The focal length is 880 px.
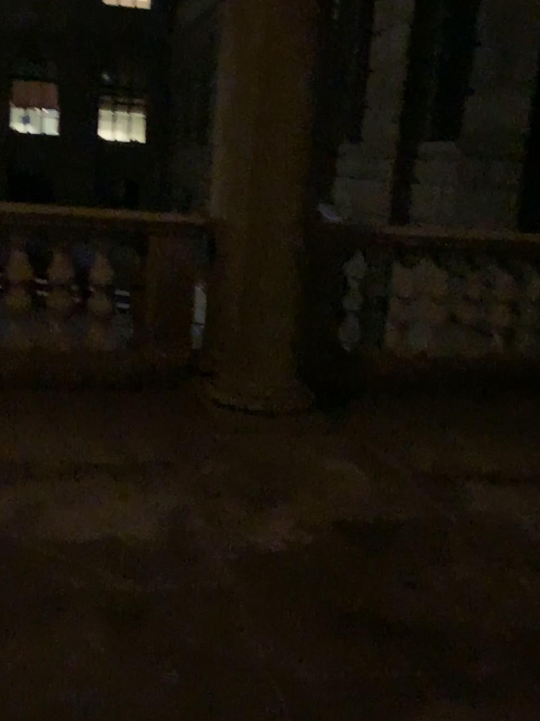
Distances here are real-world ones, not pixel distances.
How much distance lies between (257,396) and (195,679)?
2269 mm

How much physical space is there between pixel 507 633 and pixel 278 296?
83.5 inches

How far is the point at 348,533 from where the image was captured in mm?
3270

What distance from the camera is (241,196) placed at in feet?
14.7

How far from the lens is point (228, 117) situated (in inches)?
187

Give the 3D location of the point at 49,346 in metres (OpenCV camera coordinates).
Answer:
(-1.21, -0.08, 4.82)

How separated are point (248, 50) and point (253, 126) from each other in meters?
0.37

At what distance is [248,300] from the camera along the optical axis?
4.41m

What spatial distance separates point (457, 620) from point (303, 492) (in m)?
1.05

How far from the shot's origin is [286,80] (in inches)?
160

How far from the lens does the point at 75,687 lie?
2.19m

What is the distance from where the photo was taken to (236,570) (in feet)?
9.53

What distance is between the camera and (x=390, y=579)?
2.95 metres

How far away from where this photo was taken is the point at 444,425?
472 centimetres

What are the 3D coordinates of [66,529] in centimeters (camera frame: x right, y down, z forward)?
(-71, 59, 308)

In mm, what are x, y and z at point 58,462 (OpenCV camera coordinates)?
(-894, 431, 3705)

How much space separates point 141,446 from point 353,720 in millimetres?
2041
